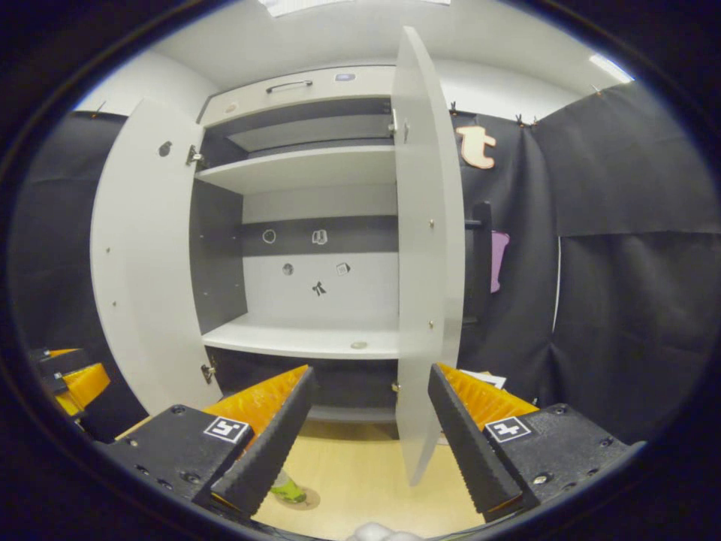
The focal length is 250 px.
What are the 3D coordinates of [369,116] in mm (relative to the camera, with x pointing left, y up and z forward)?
(-20, 448, 495)

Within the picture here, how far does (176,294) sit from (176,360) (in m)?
0.157

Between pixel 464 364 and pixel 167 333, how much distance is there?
1119mm

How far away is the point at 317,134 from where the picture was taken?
0.597 meters

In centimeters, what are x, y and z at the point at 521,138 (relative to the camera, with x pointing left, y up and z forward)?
(-77.8, 74.4, 80.3)

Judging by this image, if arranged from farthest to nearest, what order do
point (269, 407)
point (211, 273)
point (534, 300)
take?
1. point (534, 300)
2. point (211, 273)
3. point (269, 407)

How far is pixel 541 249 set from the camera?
33.11 inches

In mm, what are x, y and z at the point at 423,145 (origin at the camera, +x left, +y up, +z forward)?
(-60, 137, 197)

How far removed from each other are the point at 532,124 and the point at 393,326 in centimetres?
128.3

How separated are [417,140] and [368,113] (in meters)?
0.389

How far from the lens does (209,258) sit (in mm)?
518

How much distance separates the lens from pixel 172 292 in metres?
0.379

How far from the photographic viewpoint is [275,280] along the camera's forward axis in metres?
0.683

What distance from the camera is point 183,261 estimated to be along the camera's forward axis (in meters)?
0.420

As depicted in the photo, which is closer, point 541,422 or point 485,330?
point 541,422

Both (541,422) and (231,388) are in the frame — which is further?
(231,388)

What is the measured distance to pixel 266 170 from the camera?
48.1 cm

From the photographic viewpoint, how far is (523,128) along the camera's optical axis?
78.8 centimetres

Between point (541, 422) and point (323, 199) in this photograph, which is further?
point (323, 199)

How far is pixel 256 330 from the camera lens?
1.738 feet

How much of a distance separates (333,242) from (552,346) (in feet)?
3.656

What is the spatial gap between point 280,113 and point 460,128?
2.758ft

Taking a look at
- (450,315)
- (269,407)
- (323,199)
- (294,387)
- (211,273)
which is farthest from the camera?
(323,199)
